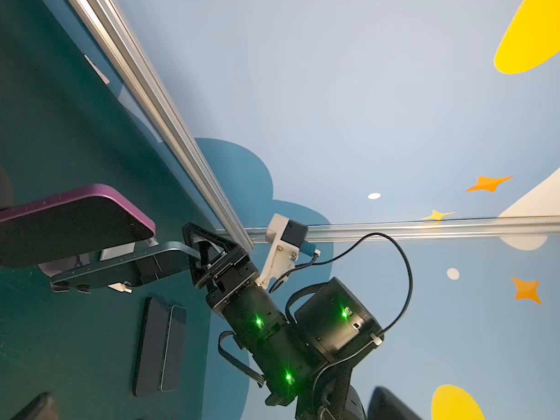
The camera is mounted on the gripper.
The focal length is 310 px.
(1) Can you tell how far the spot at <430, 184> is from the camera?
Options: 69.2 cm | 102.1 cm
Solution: 69.2 cm
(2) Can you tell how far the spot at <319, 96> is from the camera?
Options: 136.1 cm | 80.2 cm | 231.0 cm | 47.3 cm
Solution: 47.3 cm
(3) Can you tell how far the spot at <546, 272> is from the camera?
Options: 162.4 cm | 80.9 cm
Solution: 80.9 cm
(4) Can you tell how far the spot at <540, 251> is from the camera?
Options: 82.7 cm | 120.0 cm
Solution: 82.7 cm
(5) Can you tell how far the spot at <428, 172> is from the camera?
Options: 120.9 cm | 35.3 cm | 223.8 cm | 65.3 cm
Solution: 65.3 cm
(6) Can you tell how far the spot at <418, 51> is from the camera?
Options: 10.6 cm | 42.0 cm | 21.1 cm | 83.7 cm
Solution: 42.0 cm
